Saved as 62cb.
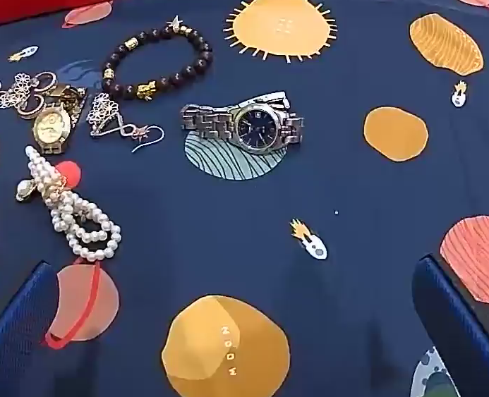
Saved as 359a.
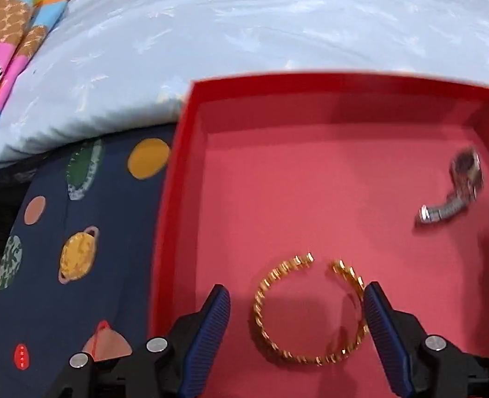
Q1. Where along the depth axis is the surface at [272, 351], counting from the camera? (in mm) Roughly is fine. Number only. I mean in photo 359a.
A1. 125

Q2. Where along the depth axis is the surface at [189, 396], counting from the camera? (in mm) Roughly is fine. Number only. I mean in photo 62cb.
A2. 148

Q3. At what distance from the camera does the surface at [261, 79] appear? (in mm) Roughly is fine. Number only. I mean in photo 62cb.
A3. 233

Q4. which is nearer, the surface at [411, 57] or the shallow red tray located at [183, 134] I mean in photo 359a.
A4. shallow red tray located at [183, 134]

